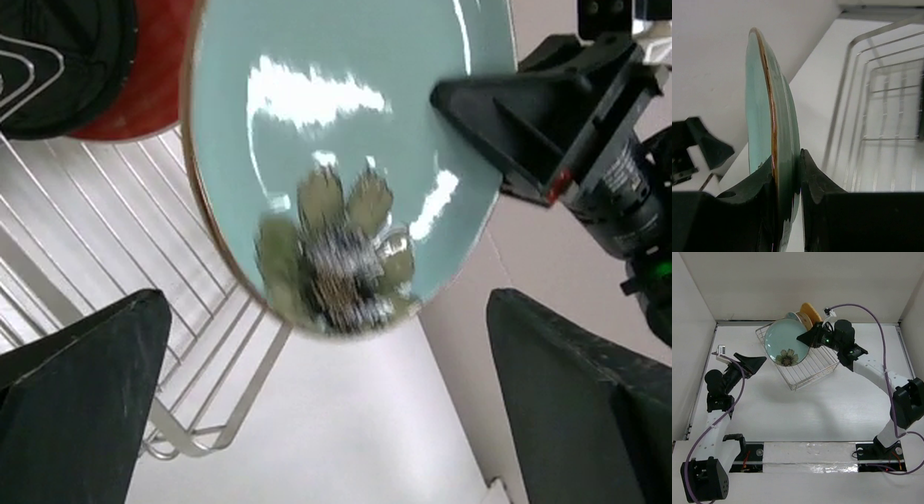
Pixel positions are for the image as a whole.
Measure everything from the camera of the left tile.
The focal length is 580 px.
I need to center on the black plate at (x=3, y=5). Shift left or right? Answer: Left
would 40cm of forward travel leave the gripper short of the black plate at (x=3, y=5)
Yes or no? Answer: No
